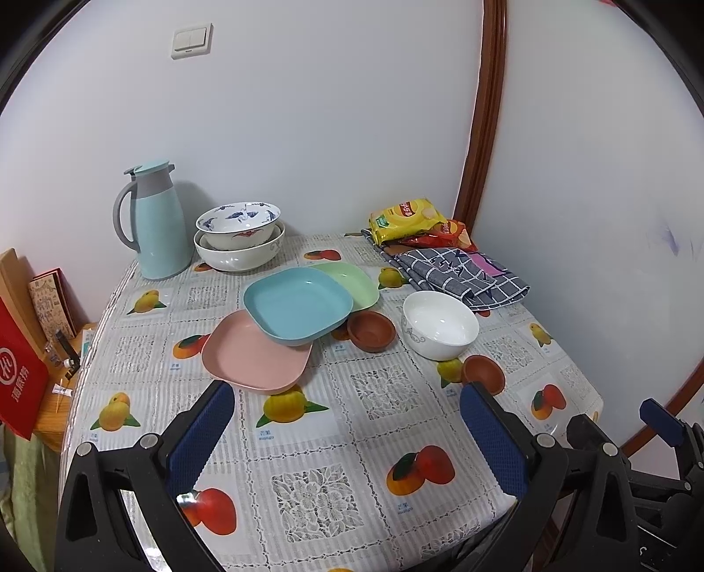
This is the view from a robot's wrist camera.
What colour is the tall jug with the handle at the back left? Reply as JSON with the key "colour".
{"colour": "light blue"}
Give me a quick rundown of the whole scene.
A table against a pale wall is covered with a fruit-print cloth and holds plates, white bowls, small brown dishes and a jug. Snack packets and a folded cloth sit at the back right. Black gripper jaws with blue pads reach in from the bottom of the view.
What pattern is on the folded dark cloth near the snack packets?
white crossing lines, like a check
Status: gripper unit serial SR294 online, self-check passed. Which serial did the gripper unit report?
SR294
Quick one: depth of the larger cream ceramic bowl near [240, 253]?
0.453 meters
